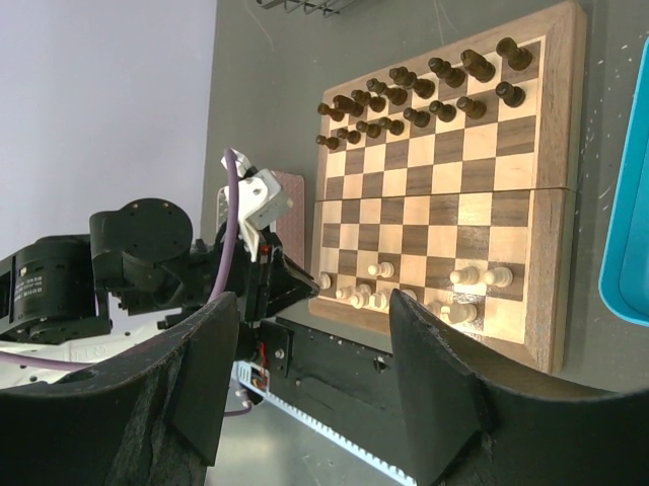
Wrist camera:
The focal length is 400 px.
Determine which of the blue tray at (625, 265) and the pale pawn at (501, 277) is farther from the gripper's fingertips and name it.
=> blue tray
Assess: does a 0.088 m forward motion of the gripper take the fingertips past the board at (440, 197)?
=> No
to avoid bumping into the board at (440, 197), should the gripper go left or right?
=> left
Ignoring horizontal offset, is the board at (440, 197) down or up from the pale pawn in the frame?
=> up
